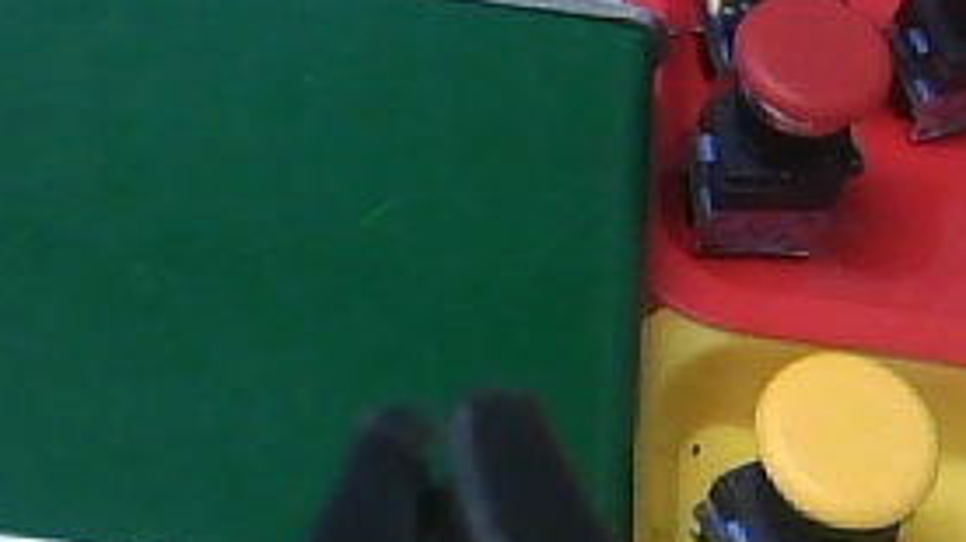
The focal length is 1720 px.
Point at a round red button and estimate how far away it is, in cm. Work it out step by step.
Location: (806, 54)
Endpoints: (736, 64), (890, 64)
Span in the image = 890 - 736 = 154 px
True span ~ 3.6 cm
Distance = focal length * true span / span in the image = 1720 * 3.6 / 154 = 40.2 cm
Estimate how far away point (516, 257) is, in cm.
38.3
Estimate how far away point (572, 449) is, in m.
0.357
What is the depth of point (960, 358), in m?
0.413
